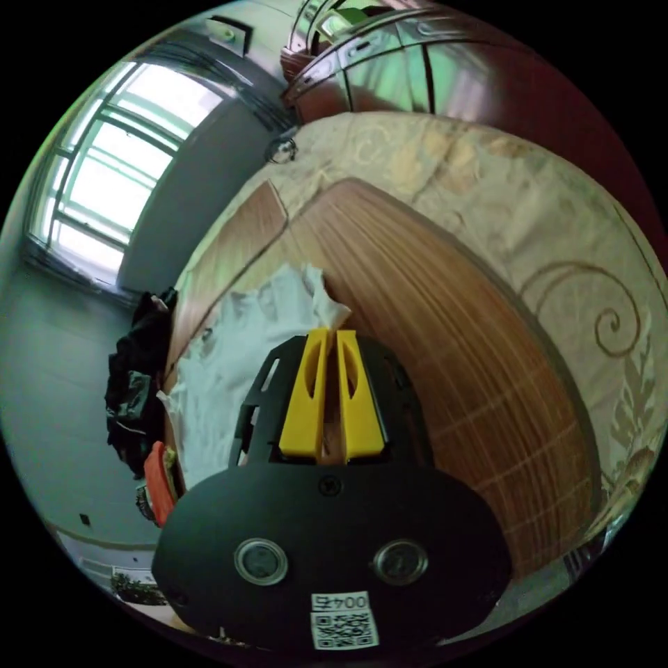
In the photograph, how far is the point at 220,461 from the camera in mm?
425

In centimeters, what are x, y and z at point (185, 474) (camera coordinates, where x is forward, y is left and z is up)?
(51.1, 58.2, -52.4)

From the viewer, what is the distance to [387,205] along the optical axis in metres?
0.352

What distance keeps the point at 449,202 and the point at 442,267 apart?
133 mm

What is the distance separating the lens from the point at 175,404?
0.652 meters

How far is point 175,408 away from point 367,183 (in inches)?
42.13

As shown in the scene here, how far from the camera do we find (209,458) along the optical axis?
46.1cm

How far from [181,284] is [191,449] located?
1323 mm

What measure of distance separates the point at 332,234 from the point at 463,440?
1.532 ft

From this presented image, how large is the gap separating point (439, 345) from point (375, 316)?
10.9 centimetres

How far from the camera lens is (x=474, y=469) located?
6.49 inches

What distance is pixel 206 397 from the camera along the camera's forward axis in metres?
0.539

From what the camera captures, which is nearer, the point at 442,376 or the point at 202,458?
the point at 442,376

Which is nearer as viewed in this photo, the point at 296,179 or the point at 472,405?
the point at 472,405

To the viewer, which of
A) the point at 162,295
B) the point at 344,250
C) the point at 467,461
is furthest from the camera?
the point at 162,295

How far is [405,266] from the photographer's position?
0.296 metres

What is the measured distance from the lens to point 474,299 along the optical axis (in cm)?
22.1

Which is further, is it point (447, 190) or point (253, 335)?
point (253, 335)

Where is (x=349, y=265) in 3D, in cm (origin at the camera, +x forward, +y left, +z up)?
(36.5, -3.0, 14.6)

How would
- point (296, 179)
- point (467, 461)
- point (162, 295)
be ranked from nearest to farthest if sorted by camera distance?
1. point (467, 461)
2. point (296, 179)
3. point (162, 295)

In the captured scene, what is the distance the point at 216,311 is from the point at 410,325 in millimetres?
679

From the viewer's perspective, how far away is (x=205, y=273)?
0.911 m

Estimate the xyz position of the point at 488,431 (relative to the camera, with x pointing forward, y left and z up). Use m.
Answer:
(0.170, -0.183, -0.107)
